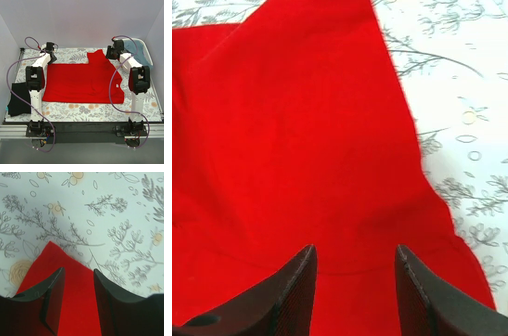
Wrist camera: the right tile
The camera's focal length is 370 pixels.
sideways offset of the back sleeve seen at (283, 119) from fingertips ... 4.8 cm to the left
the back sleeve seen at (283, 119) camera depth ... 24.0 cm
